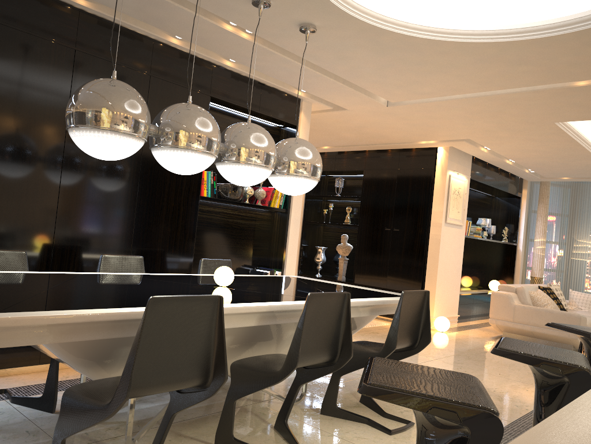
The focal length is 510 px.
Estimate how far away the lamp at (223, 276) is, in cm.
317.2
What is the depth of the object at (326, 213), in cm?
915.8
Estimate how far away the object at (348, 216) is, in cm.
889.9
